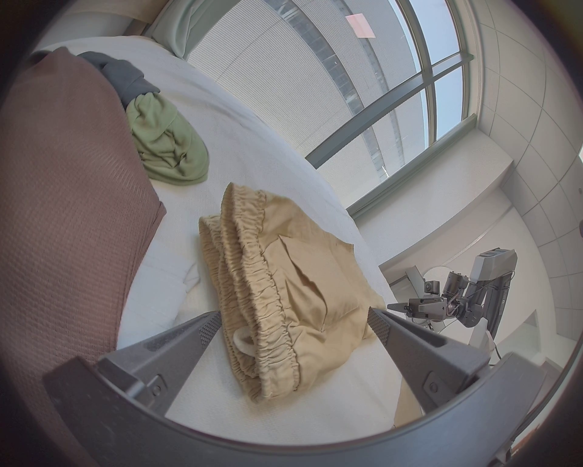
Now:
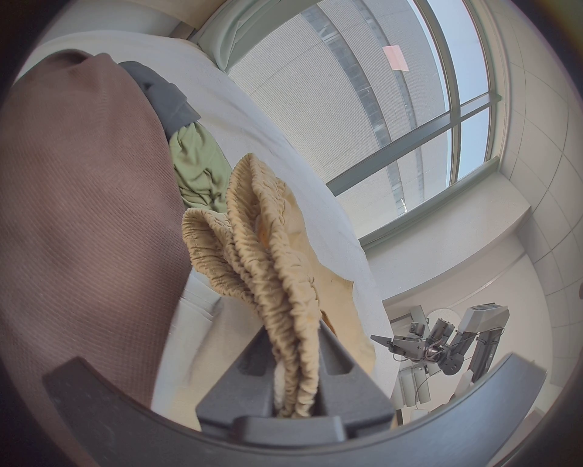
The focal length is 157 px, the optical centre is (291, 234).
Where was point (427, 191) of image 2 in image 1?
[407, 155]
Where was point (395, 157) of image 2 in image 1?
[370, 122]
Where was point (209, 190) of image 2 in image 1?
[172, 152]
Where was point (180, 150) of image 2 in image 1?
[138, 115]
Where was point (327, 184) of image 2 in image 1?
[306, 158]
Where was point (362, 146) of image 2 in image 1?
[335, 115]
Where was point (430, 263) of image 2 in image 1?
[418, 224]
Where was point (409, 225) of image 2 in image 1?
[393, 190]
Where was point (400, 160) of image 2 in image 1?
[375, 126]
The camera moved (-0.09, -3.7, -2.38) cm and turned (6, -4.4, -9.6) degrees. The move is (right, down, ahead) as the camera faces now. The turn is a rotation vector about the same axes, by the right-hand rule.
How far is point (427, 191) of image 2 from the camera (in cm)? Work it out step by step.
Same point in image 1: (407, 155)
Lens distortion: too large to triangulate
Estimated depth ≈ 164.2 cm
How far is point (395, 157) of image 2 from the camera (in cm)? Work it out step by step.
Same point in image 1: (370, 122)
Lens distortion: too large to triangulate
Estimated depth ≈ 119.0 cm
